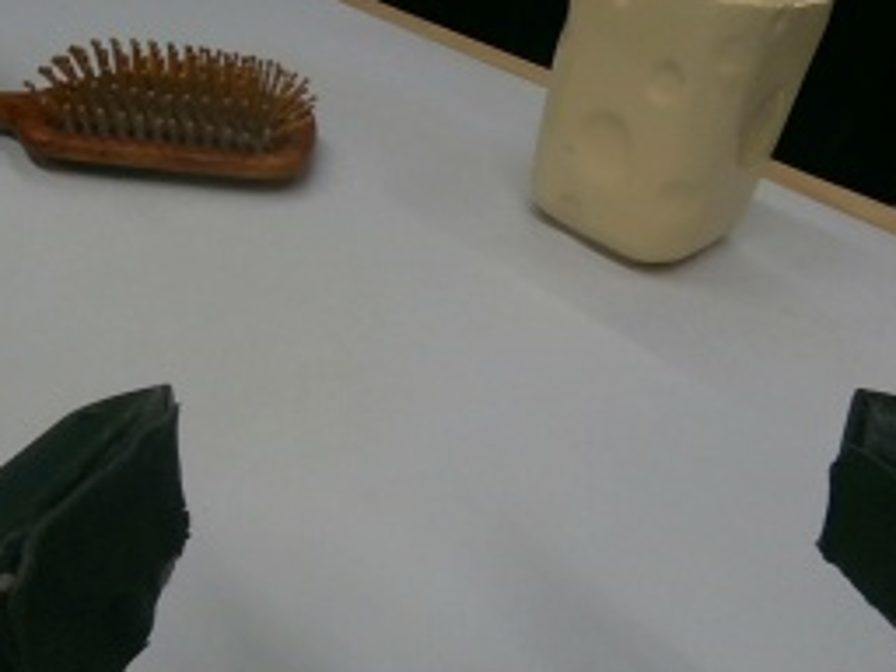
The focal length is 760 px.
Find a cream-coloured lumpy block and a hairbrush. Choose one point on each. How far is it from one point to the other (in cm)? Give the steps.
Cream-coloured lumpy block: at (687, 43), depth ≈ 27.0 cm
Hairbrush: at (173, 110), depth ≈ 33.9 cm
Gap in the image plane ≈ 20.6 cm
Depth gap = 33.9 − 27.0 = 6.9 cm
Total distance = √(gap in the image plane² + depth gap²) = √(20.6² + 6.9²) = 21.7 cm
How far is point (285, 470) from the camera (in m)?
0.213
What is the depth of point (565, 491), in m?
0.220
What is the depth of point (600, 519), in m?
0.213
